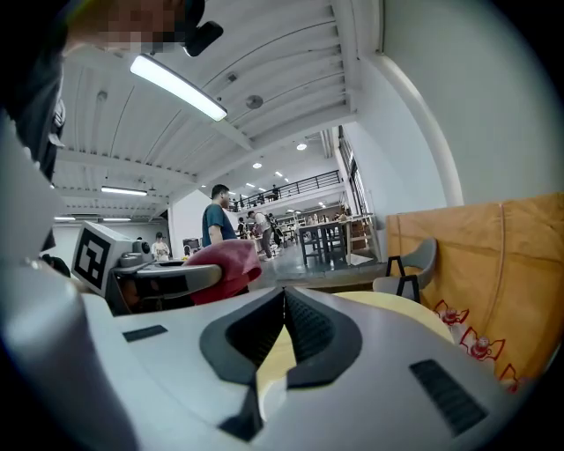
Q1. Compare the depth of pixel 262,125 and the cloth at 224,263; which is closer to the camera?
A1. The cloth at 224,263.

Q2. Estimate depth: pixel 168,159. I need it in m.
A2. ~2.1 meters.

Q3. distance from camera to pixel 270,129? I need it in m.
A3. ~2.1 meters.

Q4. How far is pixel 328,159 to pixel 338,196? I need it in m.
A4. ~1.6 meters.

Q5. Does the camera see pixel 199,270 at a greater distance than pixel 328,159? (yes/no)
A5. No.

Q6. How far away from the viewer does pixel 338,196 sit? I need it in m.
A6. ~5.2 meters.

